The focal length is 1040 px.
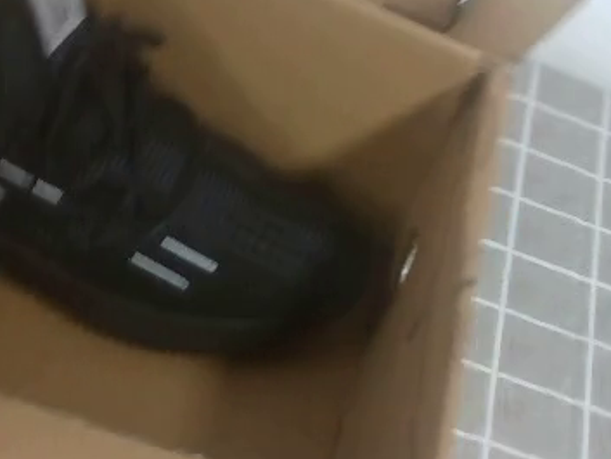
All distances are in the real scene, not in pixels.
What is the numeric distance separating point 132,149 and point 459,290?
146mm

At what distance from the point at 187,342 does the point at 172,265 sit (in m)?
0.037

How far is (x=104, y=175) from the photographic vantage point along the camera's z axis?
1.318 feet

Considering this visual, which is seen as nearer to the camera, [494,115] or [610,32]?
[494,115]

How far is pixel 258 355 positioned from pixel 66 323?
0.273 ft

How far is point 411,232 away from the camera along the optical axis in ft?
1.480

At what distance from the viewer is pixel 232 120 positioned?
1.534ft

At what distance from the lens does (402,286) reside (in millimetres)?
430

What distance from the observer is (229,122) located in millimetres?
469

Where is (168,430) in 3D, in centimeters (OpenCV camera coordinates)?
(-5.6, 8.2, 42.3)

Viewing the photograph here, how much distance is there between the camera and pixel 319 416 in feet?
1.469

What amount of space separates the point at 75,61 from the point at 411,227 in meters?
0.158

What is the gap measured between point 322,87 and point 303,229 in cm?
6.1

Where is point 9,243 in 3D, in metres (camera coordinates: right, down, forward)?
(-0.118, 0.006, 0.414)

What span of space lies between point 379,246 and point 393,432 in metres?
0.146

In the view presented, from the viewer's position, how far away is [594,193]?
23.55 inches

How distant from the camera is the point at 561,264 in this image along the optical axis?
556 mm

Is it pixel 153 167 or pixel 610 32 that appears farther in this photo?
pixel 610 32

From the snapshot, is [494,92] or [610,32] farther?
[610,32]

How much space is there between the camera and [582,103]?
64.4cm

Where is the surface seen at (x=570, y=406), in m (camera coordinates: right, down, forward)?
(0.127, 0.085, 0.498)
